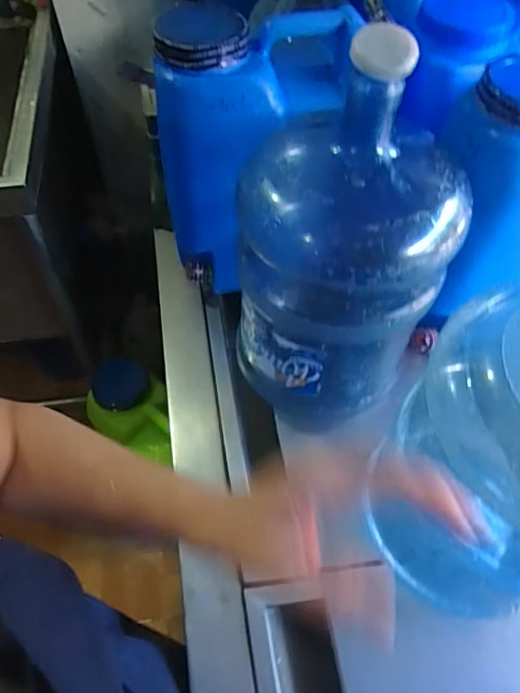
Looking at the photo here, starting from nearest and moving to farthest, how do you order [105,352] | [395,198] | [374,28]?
[374,28], [395,198], [105,352]

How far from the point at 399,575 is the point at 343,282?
1.274ft

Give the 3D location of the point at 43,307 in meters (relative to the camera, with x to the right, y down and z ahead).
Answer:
(-0.427, -0.076, 0.995)

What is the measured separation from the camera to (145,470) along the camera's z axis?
0.349 meters

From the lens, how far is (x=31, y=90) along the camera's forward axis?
853 mm

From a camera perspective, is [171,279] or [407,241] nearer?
[407,241]

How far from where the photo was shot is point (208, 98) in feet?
2.076

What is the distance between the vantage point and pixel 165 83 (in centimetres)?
62.0

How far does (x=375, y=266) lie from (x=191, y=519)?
1.021 ft

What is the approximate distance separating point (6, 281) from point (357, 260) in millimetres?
698

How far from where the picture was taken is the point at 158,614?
118.7 cm

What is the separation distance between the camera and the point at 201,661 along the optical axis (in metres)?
0.629

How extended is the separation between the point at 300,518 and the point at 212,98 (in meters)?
0.544

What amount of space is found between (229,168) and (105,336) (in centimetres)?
77.0

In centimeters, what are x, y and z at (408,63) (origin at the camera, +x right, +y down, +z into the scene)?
(12.8, -24.4, 45.2)

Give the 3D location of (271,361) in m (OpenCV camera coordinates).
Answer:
(0.015, 0.022, 0.709)

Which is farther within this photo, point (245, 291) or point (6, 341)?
point (6, 341)

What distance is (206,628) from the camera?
0.640 m

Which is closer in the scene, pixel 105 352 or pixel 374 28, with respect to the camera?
pixel 374 28

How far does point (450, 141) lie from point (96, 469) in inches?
21.54

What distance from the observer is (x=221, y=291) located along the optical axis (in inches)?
35.69

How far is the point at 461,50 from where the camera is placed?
0.658 m

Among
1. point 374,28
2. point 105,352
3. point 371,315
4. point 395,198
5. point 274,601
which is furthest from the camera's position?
point 105,352
